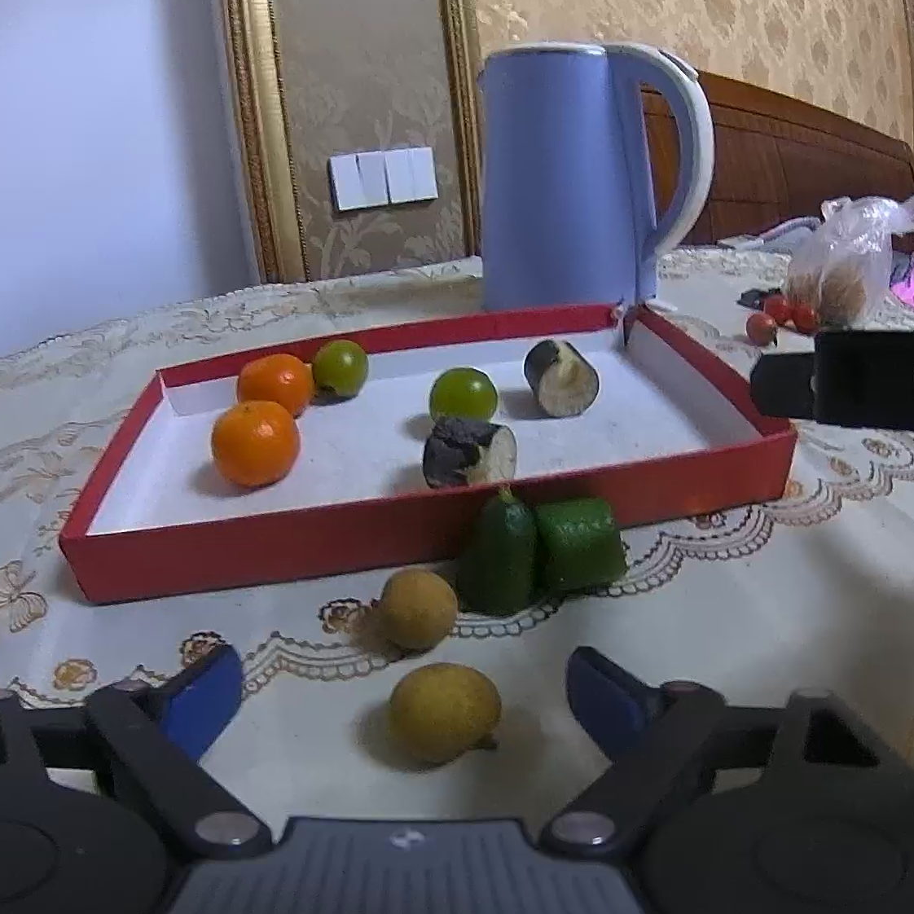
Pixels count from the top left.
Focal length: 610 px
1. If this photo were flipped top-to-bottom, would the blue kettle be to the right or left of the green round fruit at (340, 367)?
Right.
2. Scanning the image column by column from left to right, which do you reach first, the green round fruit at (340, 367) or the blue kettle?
The green round fruit.
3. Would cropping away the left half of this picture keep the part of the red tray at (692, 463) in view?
Yes.
